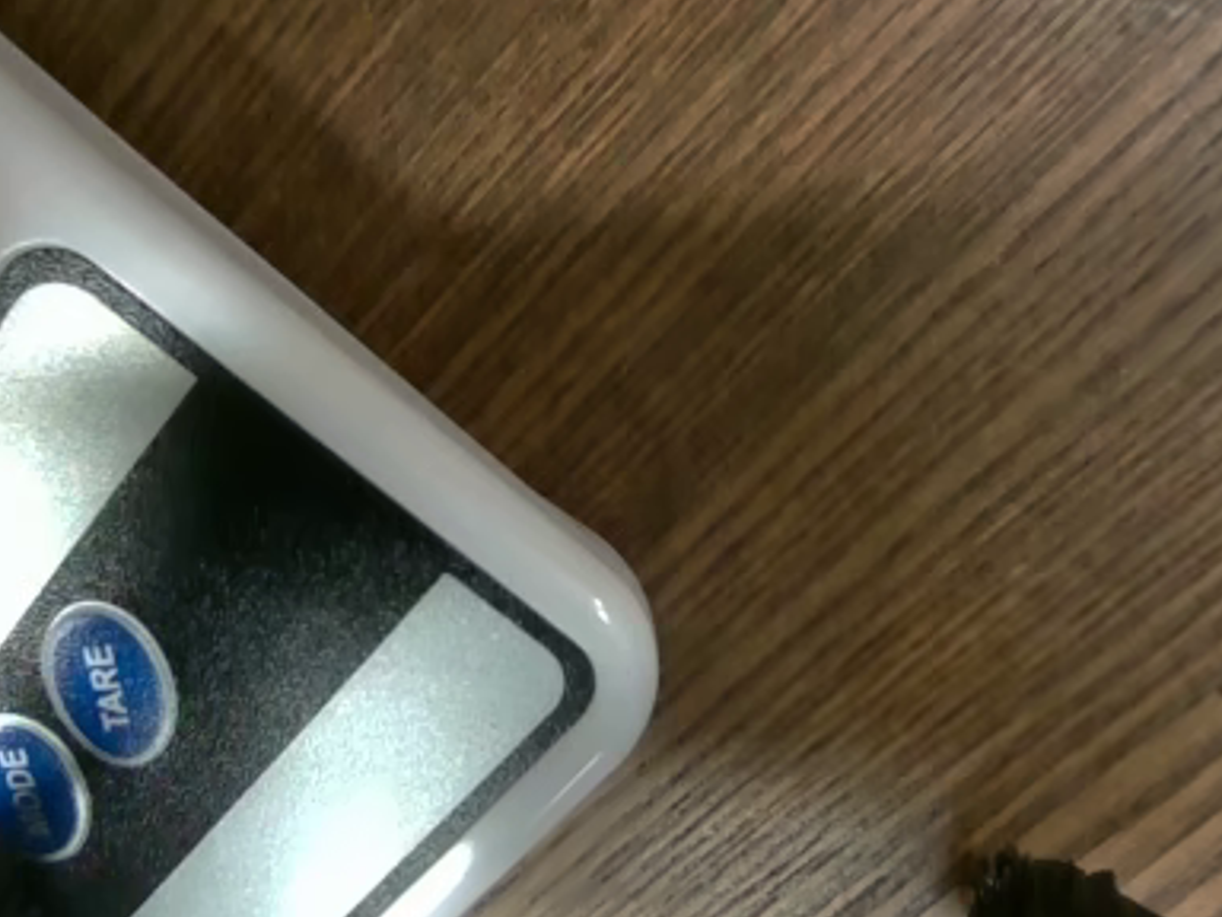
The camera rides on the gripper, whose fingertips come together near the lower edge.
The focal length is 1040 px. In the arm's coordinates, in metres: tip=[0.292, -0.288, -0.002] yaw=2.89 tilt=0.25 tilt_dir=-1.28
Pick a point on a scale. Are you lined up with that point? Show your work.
Scale: pixel (20, 552)
Going straight down, the gripper lands at: (537, 834)
Error right in the picture ~ -0.040 m
Error up in the picture ~ 0.034 m
Picture right, in the arm's axes = (cos(yaw), sin(yaw)) = (cos(2.89), sin(2.89)) = (-0.969, 0.249)
Picture up, in the arm's axes = (-sin(yaw), cos(yaw)) = (-0.249, -0.969)
Move = error right * picture right + error up * picture up = -0.040 * (-0.969, 0.249) + 0.034 * (-0.249, -0.969) = (0.030, -0.043) m
New position = tip + move = (0.292, -0.288) + (0.030, -0.043) = (0.322, -0.331) m
Length of the move = sqrt(0.030**2 + (-0.043)**2) = 0.052 m
Lined up (within 0.02 m)? 0.052 >= 0.02, so no
